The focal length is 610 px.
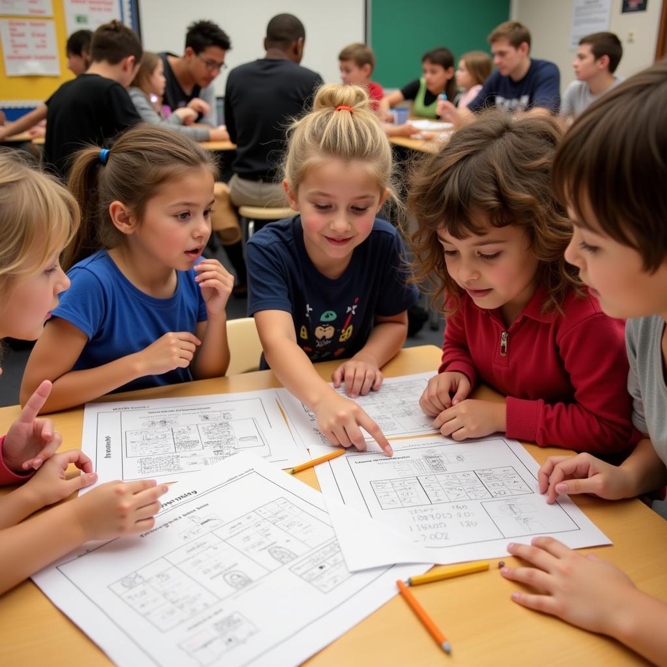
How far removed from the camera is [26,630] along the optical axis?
2.05ft

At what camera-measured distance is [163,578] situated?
675 mm

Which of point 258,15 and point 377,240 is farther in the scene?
point 258,15

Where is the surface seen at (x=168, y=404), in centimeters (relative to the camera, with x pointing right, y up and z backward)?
(-30, -13, -111)

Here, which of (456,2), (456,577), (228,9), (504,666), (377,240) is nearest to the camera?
(504,666)

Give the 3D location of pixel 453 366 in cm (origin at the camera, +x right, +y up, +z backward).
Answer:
(23, -6, -119)

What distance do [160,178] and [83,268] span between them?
24 cm

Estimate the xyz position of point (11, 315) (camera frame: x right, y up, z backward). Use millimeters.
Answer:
(-445, 25, -846)

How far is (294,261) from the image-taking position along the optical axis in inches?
54.6

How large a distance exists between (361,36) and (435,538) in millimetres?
5937

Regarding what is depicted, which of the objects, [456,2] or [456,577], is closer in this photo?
[456,577]

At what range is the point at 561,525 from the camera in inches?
30.9

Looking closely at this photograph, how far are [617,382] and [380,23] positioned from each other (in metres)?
5.81

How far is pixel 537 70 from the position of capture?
4168mm

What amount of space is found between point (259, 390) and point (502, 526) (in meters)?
0.55

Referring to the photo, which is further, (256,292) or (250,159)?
(250,159)

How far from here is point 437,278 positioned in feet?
4.22

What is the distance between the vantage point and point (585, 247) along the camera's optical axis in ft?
2.37

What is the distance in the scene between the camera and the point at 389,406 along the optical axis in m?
1.12

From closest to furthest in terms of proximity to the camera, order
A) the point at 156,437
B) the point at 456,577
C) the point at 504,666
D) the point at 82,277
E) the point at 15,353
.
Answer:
the point at 504,666 → the point at 456,577 → the point at 156,437 → the point at 82,277 → the point at 15,353

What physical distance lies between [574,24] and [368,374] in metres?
6.13

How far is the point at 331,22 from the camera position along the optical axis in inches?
222

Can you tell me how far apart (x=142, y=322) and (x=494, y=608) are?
2.96 feet
